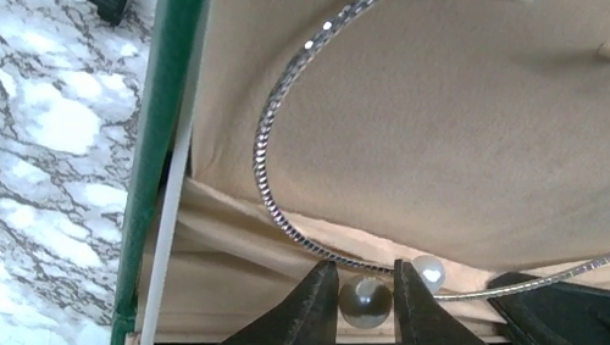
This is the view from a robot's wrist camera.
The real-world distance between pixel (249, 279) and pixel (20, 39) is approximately 5.3 in.
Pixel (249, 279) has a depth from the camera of 6.5 in.
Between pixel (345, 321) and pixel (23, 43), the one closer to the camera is pixel (345, 321).
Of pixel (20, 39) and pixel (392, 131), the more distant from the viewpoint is pixel (20, 39).
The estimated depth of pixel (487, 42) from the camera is 3.2 in.
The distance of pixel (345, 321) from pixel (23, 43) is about 6.5 in.
